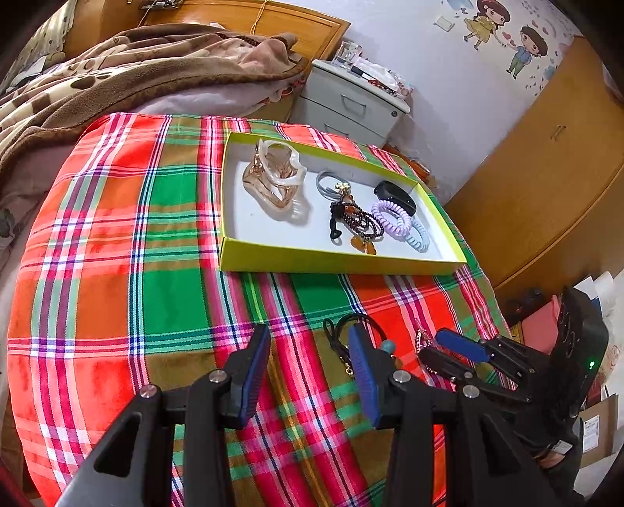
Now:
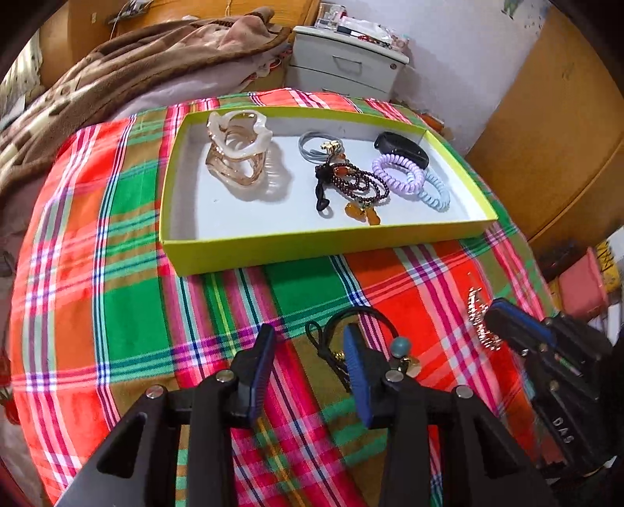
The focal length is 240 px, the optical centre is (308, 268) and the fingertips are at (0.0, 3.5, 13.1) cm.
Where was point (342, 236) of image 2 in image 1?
[349, 259]
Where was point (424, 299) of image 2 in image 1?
[404, 316]
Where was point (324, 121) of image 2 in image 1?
[338, 163]
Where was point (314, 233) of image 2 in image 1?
[330, 253]
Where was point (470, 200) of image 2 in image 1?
[445, 245]
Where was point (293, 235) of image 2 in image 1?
[316, 252]
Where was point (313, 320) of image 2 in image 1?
[328, 318]
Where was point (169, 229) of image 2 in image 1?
[223, 230]
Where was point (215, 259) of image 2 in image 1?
[259, 261]
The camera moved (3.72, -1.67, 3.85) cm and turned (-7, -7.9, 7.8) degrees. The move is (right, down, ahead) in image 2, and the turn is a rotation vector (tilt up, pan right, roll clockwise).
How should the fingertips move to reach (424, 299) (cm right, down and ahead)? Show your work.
Same point in image 1: (404, 316)
Lens distortion: small
Corrected for the turn = (404, 316) rotated by (7, 7.9, -7.8) degrees = (447, 272)
Shift in y = 272 - 299 = -27 px
Pixels from centre = 272 - 268 = 4 px
Depth = (focal length × move down - pixels from centre × move ahead) / shift = (240 × (-1.67) - 4 × 3.85) / (-27) = (-400.8 - 15.4) / (-27) = -416.2 / (-27) = 15.4 cm
Right of the camera ≈ 8.1 cm
Down from the camera ≈ 2.2 cm
From the fingertips = (right, down, depth) - fingertips = (8.1, 2.2, 15.4) - (0.0, 3.5, 13.1) = (8.1, -1.3, 2.3) cm
Is that point where the fingertips would close? no
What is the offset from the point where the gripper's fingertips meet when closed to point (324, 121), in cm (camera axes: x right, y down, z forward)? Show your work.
Same point in image 1: (338, 163)
Lens distortion: large, but it has little effect on this depth
Corrected for the turn = (338, 163) rotated by (7, 7.9, -7.8) degrees = (357, 117)
Shift in x = 357 - 324 = 33 px
Pixels from centre = 357 - 308 = 49 px
Depth = (focal length × move right - pixels from centre × move ahead) / shift = (240 × 3.72 - 49 × 3.85) / 33 = (892.8 - 188.65) / 33 = 704.15 / 33 = 21.3 cm
Right of the camera ≈ 1.6 cm
Down from the camera ≈ -15.1 cm
From the fingertips = (right, down, depth) - fingertips = (1.6, -15.1, 21.3) - (0.0, 3.5, 13.1) = (1.6, -18.6, 8.2) cm
Is that point where the fingertips would close? no
